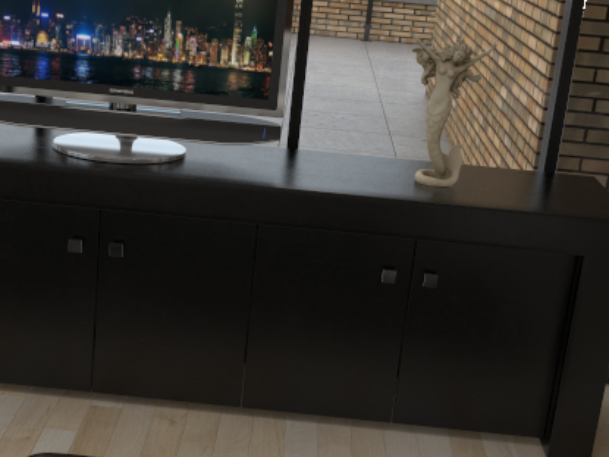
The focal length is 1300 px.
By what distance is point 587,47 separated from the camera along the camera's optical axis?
14.3ft

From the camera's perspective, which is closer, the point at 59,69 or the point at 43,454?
the point at 43,454

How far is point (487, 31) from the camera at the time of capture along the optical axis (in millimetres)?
4364

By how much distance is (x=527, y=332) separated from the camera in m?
3.87

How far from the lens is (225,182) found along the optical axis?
3.69 metres

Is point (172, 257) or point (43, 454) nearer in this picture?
point (43, 454)

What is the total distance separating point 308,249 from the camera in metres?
3.82

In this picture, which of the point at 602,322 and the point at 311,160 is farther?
the point at 311,160

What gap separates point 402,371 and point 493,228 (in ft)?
1.72

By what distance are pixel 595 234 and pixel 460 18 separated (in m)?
1.00

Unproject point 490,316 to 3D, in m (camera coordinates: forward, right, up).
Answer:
(3.86, 0.55, -0.26)

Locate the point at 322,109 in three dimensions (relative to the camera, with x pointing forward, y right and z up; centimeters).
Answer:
(443, 6, 39)

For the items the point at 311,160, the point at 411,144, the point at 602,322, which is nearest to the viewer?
the point at 602,322

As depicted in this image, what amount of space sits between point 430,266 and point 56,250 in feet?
3.62

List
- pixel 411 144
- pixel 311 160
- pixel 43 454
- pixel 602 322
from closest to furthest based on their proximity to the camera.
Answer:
pixel 43 454 → pixel 602 322 → pixel 311 160 → pixel 411 144

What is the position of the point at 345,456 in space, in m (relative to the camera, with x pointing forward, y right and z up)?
(3.74, 0.12, -0.66)

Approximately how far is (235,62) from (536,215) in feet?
3.24

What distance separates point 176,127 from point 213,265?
45cm

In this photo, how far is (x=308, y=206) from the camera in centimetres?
370

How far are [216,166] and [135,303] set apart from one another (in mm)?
472

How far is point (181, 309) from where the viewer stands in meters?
3.87

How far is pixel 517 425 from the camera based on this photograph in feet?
12.9

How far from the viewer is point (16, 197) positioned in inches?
146
